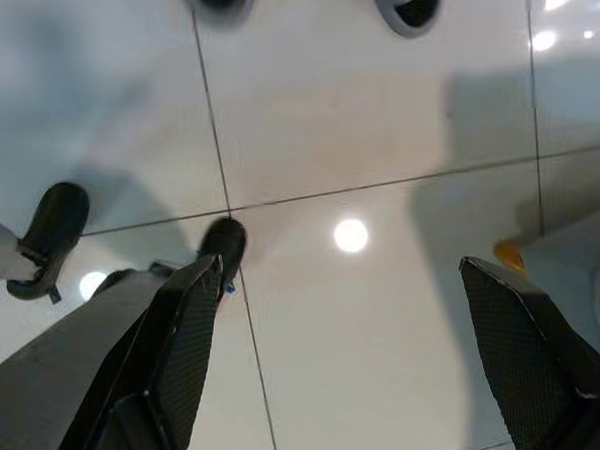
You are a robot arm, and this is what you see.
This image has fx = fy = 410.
please estimate depth for pixel column 209, row 4
[A] 0.550 meters
[B] 1.028 meters
=> A
Which is closer: pixel column 91, row 226, pixel column 506, row 283?
[A] pixel column 506, row 283
[B] pixel column 91, row 226
=> A
From where this photo was taken, how far away is pixel column 235, row 23?
[A] 0.161 meters
[B] 0.302 meters
[C] 1.064 meters
[D] 0.567 meters
=> D
How far is pixel column 209, row 95 from where the picture was taken?
[A] 3.607 meters
[B] 0.585 meters
[C] 1.072 meters
[D] 1.966 meters
=> B
